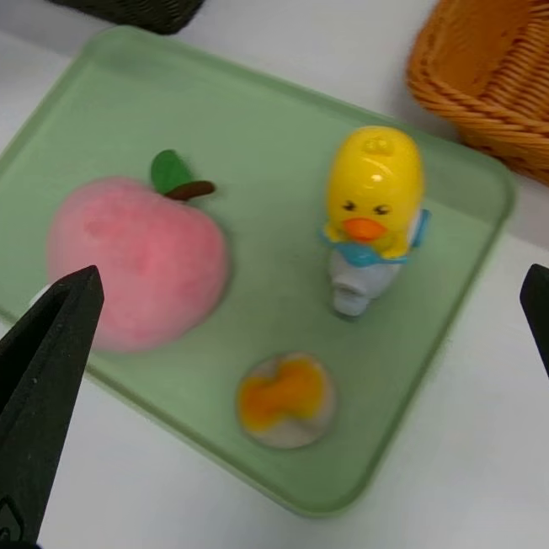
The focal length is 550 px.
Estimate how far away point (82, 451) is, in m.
0.37
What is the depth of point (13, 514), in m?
0.08
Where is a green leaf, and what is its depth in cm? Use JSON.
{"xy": [170, 173], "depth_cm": 37.2}
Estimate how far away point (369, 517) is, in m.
0.33
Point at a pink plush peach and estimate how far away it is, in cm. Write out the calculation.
Position in the image: (125, 230)
Opposite edges: (87, 184), (186, 331)
Apparent size = √((186 - 87)² + (331 - 184)²) = 177 px
Physical size ≈ 11.0 cm
Distance from the camera = focal length · physical size / apparent size = 550 · 11.0 / 177 = 34.2 cm
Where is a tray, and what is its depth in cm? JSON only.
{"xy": [147, 98], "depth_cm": 46.7}
